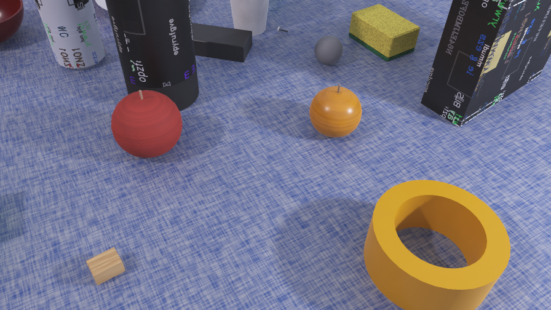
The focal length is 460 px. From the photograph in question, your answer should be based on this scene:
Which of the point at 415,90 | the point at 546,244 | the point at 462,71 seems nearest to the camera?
the point at 546,244

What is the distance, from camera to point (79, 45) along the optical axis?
1.950 feet

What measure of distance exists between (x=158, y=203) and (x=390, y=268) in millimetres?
233

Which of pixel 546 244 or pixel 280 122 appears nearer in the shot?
pixel 546 244

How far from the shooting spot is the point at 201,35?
647 millimetres

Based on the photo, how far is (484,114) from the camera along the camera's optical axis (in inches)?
22.67

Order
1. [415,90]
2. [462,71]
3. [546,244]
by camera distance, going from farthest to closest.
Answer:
1. [415,90]
2. [462,71]
3. [546,244]

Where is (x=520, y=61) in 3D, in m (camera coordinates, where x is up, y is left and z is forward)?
(0.114, -0.299, 0.559)

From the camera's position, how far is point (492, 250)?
1.220 feet

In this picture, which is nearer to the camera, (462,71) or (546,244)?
(546,244)

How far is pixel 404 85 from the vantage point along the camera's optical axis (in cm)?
61.6

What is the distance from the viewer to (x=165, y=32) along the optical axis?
488 mm

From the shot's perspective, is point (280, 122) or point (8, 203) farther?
point (280, 122)

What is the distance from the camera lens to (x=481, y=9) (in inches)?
18.51

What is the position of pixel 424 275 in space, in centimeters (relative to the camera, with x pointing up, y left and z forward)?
(-9.3, -11.5, 35.3)

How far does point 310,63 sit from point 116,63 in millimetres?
270

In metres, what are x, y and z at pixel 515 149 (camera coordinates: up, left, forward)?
(0.007, -0.278, 0.531)

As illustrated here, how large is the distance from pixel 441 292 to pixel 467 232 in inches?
3.34

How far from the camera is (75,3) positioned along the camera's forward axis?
56.1 centimetres

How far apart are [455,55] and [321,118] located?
0.169 meters

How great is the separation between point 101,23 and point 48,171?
1.055 feet

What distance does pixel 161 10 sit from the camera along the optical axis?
18.49 inches

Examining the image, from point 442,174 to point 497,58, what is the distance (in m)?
0.143
